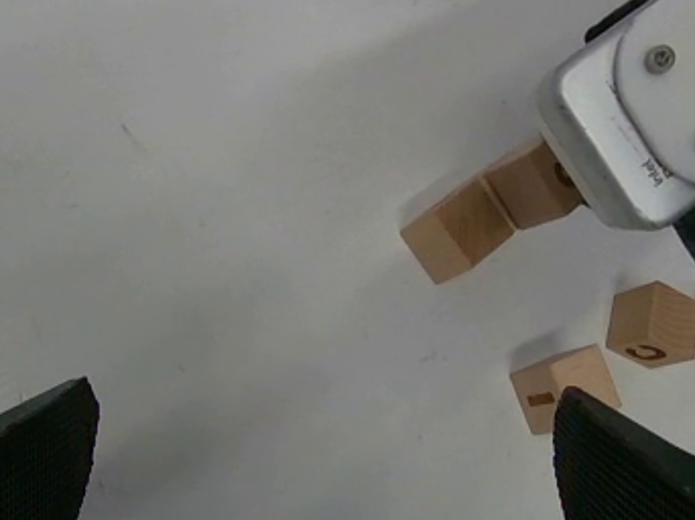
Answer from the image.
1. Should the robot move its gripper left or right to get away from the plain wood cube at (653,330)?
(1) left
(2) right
1
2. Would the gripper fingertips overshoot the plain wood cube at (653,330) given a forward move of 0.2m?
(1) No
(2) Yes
2
